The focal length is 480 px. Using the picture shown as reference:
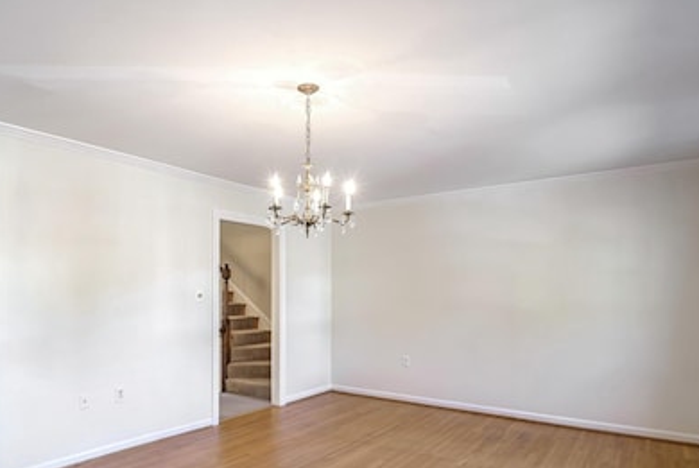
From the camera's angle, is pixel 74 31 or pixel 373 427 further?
pixel 373 427

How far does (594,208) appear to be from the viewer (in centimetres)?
506

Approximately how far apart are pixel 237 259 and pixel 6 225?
15.5ft

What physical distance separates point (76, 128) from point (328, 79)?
6.47ft

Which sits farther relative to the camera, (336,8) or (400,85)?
(400,85)

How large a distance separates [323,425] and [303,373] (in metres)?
1.30

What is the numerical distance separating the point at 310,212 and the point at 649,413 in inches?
151

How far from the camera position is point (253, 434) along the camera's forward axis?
4376 mm

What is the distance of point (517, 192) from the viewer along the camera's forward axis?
215 inches

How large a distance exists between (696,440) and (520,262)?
2.21 m

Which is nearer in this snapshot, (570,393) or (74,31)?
(74,31)

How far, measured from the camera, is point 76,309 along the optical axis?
3.64 meters

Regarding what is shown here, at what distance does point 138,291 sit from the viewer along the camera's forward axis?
4.15 metres

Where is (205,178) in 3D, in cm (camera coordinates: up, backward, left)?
(54, -487, 149)

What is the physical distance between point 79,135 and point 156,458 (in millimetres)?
2644

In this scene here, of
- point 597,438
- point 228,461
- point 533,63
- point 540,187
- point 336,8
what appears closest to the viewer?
point 336,8

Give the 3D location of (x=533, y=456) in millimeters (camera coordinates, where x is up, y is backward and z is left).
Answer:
(-1894, -3985, -1540)

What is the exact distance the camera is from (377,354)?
616cm

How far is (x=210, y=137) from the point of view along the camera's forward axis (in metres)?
3.66

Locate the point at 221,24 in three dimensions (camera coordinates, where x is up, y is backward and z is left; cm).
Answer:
(91, -221, 58)

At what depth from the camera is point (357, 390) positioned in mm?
6231

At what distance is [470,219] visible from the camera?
569 cm

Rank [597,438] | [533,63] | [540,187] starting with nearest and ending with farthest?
[533,63] → [597,438] → [540,187]
